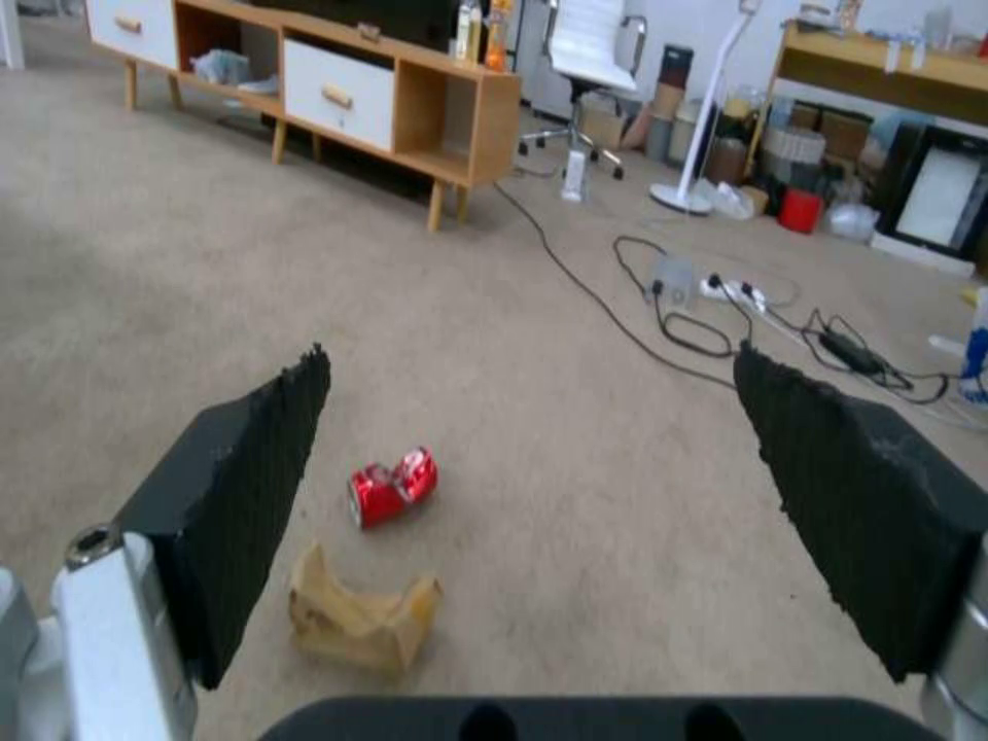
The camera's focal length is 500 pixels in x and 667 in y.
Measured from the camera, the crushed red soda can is 68.8cm away.
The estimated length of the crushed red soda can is 12.7cm.
